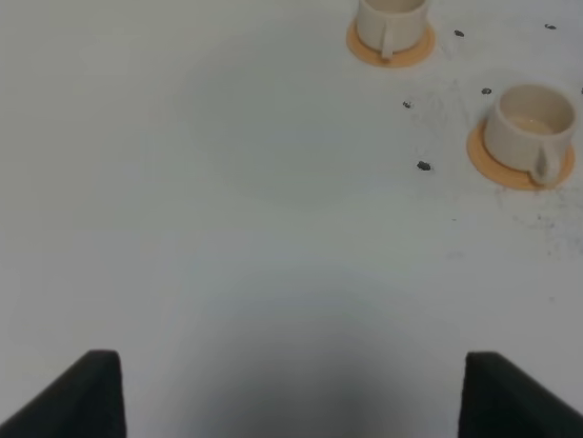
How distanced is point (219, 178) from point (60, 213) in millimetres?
107

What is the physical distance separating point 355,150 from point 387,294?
118 millimetres

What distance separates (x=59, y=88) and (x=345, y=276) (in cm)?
26.8

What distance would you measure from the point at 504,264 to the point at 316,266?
0.117 metres

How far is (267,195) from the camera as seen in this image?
433mm

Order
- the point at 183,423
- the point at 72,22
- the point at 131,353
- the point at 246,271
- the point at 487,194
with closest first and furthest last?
the point at 183,423 < the point at 131,353 < the point at 246,271 < the point at 487,194 < the point at 72,22

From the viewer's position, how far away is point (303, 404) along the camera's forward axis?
350 mm

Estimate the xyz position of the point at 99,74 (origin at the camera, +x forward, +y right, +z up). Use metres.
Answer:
(0.500, -0.150, 0.113)

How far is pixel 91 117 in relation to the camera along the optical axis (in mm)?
473

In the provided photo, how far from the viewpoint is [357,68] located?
0.507m

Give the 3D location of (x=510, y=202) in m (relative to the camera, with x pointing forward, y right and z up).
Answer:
(0.431, 0.146, 0.011)

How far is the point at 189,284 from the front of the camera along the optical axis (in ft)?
1.285

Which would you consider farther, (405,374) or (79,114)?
(79,114)

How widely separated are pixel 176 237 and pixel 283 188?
80 mm

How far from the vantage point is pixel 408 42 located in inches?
19.93

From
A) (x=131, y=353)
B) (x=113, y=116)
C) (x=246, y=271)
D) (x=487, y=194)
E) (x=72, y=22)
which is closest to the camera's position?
(x=131, y=353)

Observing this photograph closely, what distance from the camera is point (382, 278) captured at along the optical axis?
396mm

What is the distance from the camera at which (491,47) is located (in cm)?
52.2

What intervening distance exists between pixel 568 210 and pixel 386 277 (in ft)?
0.441

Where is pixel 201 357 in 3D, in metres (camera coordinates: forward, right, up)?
(0.365, -0.051, -0.079)

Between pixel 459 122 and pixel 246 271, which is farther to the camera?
pixel 459 122

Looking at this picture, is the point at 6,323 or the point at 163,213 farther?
the point at 163,213

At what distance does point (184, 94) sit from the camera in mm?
488
